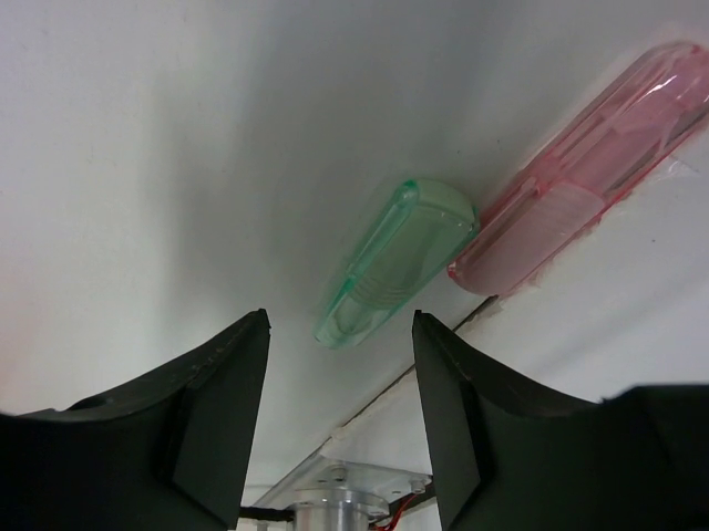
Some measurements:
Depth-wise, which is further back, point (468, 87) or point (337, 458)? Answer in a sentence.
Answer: Point (337, 458) is the farther one.
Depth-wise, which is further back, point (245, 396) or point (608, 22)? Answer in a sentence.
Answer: Point (245, 396) is the farther one.
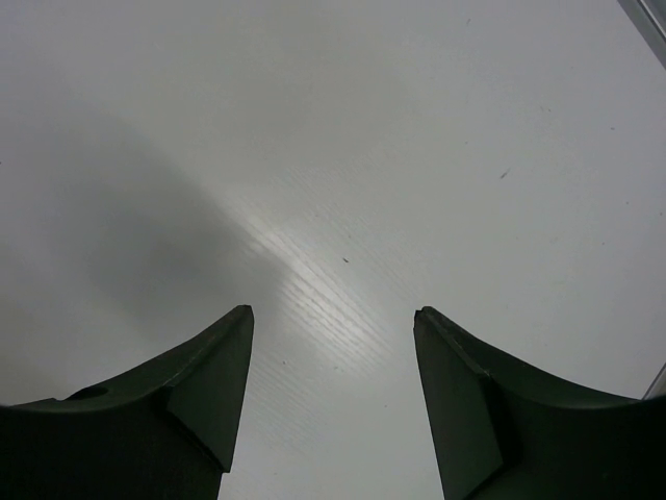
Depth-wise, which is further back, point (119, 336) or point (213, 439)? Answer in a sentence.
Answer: Point (119, 336) is the farther one.
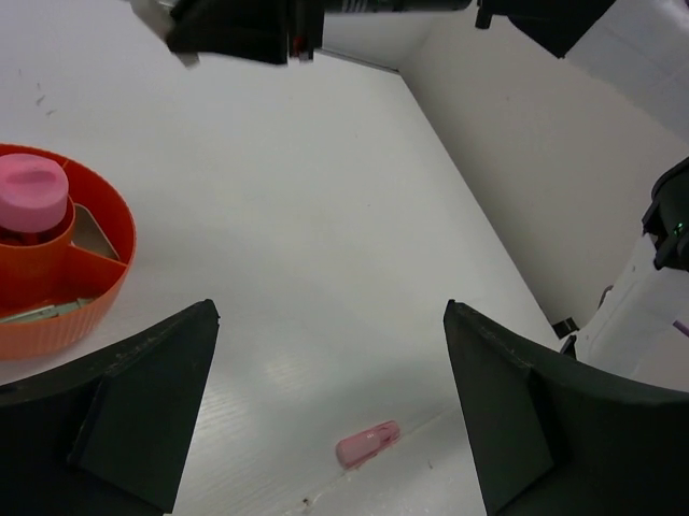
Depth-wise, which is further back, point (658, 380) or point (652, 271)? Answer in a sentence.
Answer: Point (658, 380) is the farther one.
